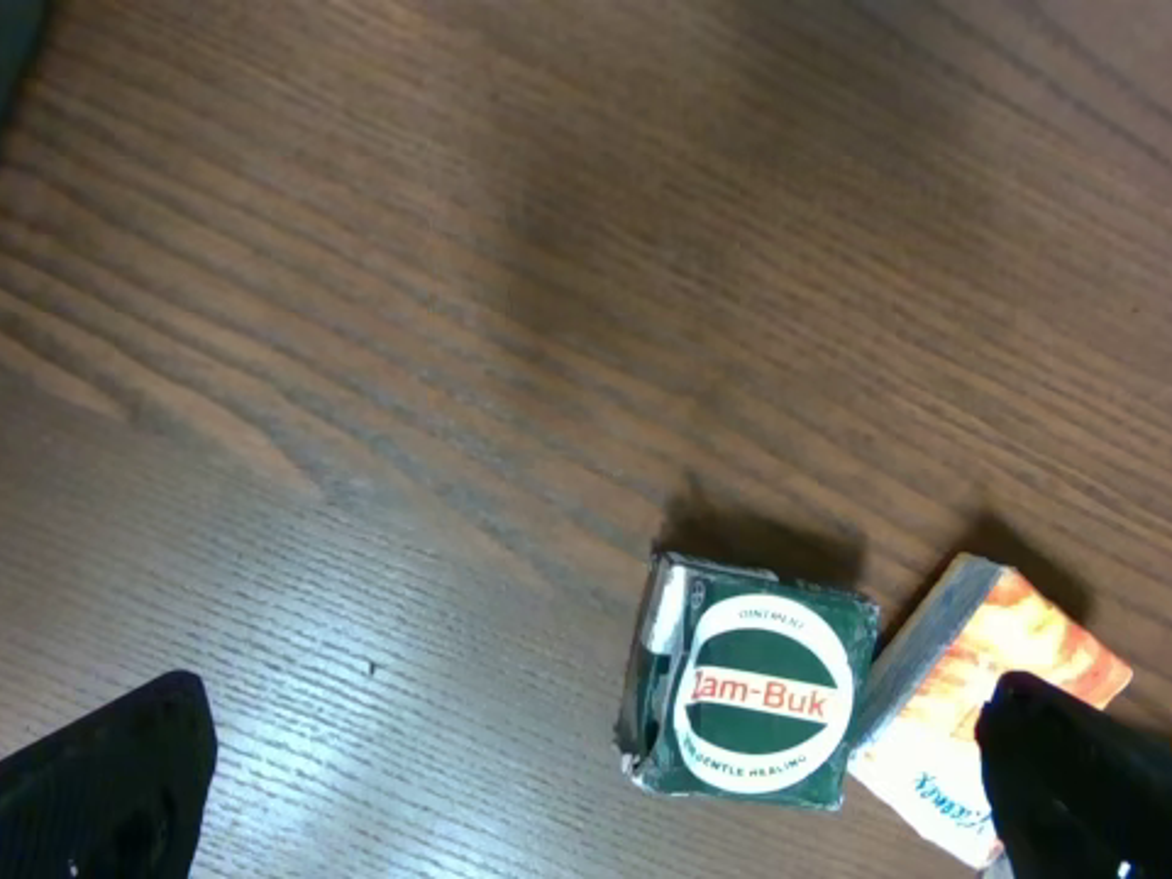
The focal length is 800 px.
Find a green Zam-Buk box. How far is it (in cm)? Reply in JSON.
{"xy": [748, 667], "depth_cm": 21.4}
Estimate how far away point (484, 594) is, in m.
0.237
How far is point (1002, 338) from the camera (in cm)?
24.7
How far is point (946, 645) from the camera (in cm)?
22.0
